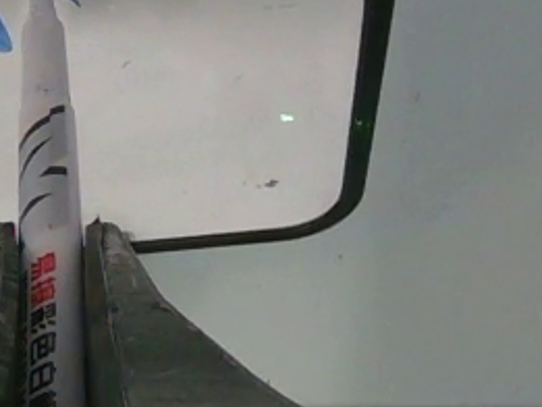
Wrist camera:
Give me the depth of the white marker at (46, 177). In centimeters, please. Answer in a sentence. From the lens, the white marker at (46, 177) is about 13.0 cm away.
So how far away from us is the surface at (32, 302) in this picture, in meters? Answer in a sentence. The camera is separated from the surface at (32, 302) by 0.100 m.
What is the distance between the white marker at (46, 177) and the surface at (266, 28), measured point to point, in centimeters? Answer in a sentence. The vector from the white marker at (46, 177) to the surface at (266, 28) has a length of 7.5 cm.
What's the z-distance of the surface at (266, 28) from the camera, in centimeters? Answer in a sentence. From where the picture was taken, the surface at (266, 28) is about 18.9 cm away.
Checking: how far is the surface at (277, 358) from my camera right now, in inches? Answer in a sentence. The distance between the lens and the surface at (277, 358) is 11.4 in.
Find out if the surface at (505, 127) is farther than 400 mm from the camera No
